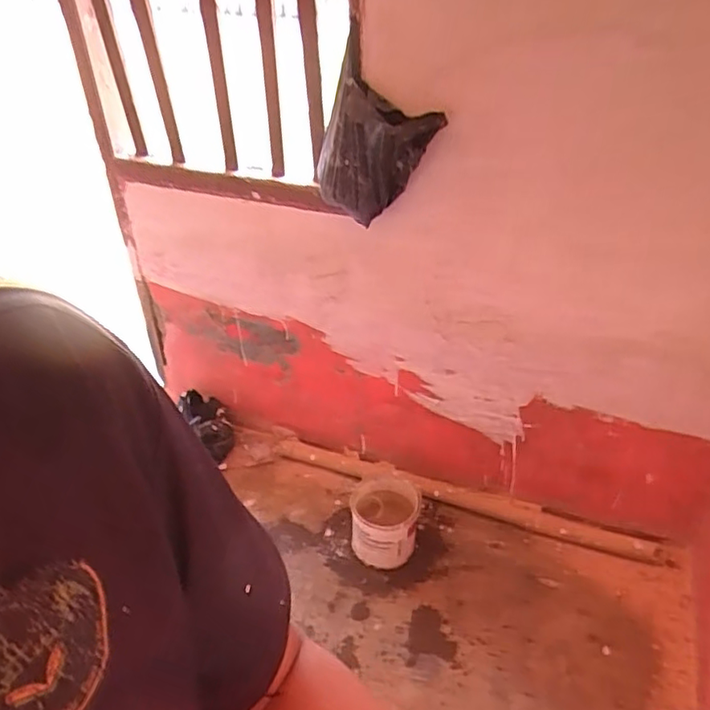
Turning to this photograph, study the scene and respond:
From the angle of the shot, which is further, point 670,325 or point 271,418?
point 271,418

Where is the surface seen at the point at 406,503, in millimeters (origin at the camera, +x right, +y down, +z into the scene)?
(146, 426, 1728)

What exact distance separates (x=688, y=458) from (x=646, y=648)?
19.43 inches

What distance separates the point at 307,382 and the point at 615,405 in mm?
881

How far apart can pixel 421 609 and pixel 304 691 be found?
1.383 m

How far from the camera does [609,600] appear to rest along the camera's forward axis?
1.636 metres

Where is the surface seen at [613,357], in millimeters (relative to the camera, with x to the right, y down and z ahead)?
(640, 7, 1491)

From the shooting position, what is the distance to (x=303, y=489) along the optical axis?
1.957m

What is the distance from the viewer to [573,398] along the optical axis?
5.177 ft

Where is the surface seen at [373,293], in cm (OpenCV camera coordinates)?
(4.8, -16.3, 160.0)

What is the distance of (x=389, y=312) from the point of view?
1627 millimetres

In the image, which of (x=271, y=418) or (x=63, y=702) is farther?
(x=271, y=418)

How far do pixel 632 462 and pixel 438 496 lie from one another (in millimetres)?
572

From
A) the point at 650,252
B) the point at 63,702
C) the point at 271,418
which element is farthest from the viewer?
the point at 271,418

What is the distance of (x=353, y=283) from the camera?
160.6cm

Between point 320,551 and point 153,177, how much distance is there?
3.756ft

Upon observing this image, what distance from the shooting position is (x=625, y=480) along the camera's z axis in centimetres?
168.1

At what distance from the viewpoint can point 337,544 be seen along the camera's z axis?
1750 mm

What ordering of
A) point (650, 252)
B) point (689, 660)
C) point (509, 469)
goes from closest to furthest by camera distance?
point (650, 252)
point (689, 660)
point (509, 469)

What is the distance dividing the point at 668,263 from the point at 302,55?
0.998 m

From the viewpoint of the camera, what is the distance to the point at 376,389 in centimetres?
178.9

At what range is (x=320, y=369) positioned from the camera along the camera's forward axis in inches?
71.70
